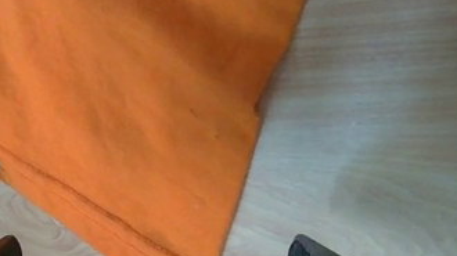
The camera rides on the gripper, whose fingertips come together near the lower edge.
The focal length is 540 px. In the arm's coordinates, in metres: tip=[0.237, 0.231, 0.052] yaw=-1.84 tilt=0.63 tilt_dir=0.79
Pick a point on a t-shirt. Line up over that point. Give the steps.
T-shirt: pixel (83, 18)
Spot straight below the gripper: (219, 189)
Error right in the image ≈ -0.052 m
Error up in the image ≈ 0.048 m
Image right, in the arm's axes = (cos(yaw), sin(yaw)) = (cos(-1.84), sin(-1.84)) = (-0.266, -0.964)
Image up, in the arm's axes = (-sin(yaw), cos(yaw)) = (0.964, -0.266)
Move = error right * image right + error up * image up = -0.052 * (-0.266, -0.964) + 0.048 * (0.964, -0.266) = (0.060, 0.037) m
New position = tip + move = (0.237, 0.231) + (0.060, 0.037) = (0.297, 0.268) m
Length of the move = sqrt(0.060^2 + 0.037^2) = 0.070 m
Lined up to begin with (within 0.02 m)? 0.070 >= 0.02, so no
